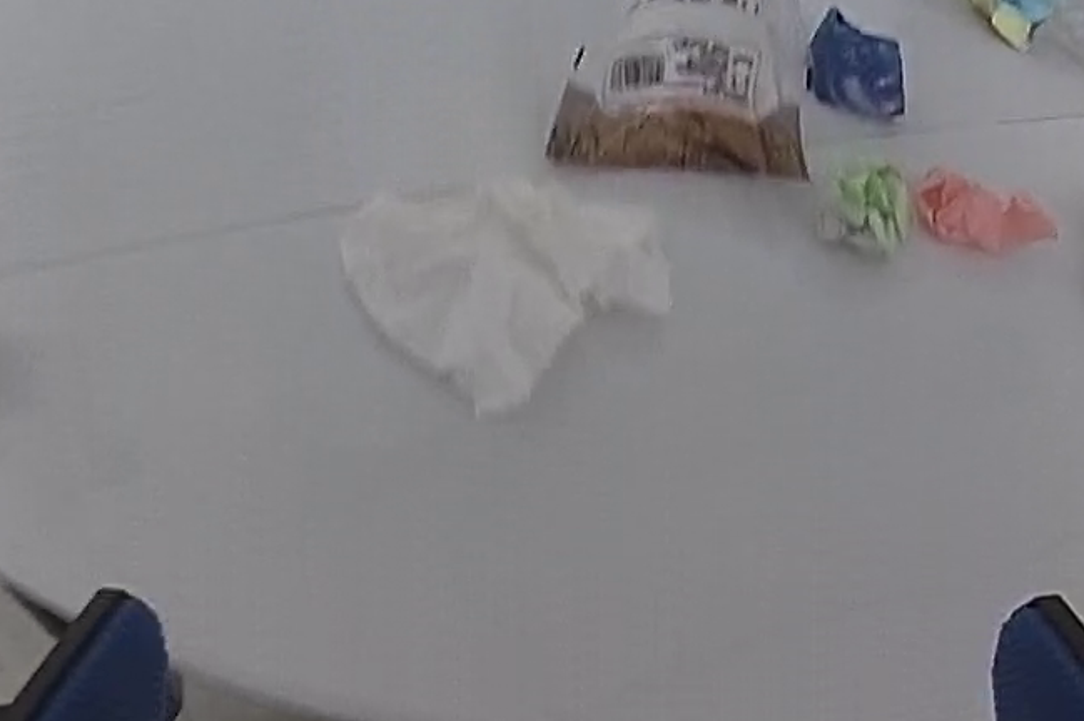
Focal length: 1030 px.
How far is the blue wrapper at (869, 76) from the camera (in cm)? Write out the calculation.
True size: about 4.5 cm
Edge pixels: (810, 46), (902, 94)
Size in the image = sqrt((902 - 810)^2 + (94 - 46)^2) = 104 px
Depth = focal length * true size / size in the image = 1030 * 4.5 / 104 = 44.6 cm
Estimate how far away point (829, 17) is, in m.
0.424
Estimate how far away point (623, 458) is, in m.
0.332
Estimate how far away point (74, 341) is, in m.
0.331
